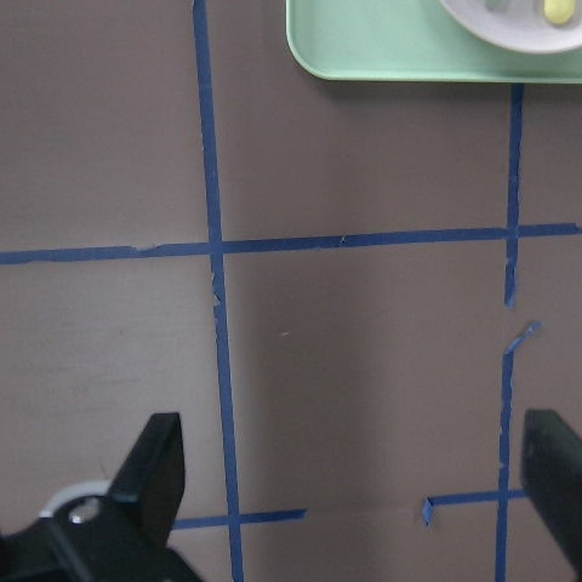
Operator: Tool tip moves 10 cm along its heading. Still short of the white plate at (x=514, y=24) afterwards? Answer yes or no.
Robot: yes
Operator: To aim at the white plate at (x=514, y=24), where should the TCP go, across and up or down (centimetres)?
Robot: 13.6 cm right, 17.9 cm up
